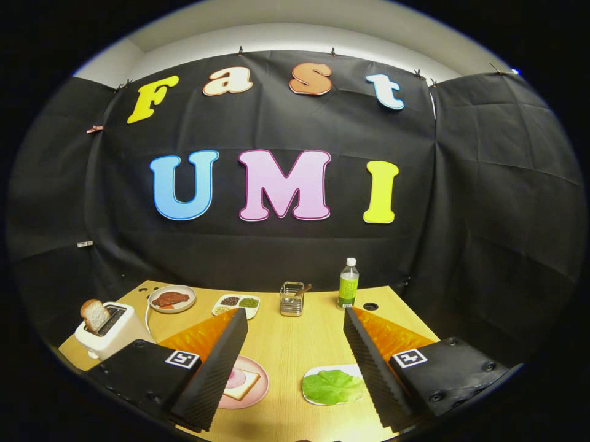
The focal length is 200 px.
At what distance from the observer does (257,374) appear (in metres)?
0.31

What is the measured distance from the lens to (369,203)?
0.83 meters

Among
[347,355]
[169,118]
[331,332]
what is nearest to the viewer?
[347,355]

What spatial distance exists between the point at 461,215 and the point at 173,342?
1146mm

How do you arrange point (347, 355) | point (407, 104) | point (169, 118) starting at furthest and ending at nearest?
point (407, 104), point (169, 118), point (347, 355)

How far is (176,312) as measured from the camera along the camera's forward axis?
0.55 meters

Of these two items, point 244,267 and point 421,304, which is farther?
point 421,304

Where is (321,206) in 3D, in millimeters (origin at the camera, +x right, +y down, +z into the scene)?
(104, -67, 801)

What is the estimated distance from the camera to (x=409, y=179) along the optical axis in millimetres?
840

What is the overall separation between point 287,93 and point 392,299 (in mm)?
1079

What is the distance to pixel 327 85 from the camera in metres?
0.72

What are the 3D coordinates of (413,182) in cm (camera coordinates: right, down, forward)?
(57.6, -22.2, 84.6)

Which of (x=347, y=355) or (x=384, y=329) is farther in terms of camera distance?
(x=347, y=355)

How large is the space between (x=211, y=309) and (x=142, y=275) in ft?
1.80

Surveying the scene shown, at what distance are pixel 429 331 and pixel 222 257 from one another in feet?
2.73

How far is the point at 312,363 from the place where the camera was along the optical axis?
0.36 metres

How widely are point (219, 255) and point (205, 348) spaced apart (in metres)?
0.78

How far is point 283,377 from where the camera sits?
31.1 cm

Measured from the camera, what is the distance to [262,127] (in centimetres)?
73.7

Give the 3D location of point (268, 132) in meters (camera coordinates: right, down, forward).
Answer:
(-0.107, -0.411, 0.743)

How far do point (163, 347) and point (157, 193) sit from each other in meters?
0.90

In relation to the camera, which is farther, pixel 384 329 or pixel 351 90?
pixel 351 90

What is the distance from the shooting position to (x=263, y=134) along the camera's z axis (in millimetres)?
742
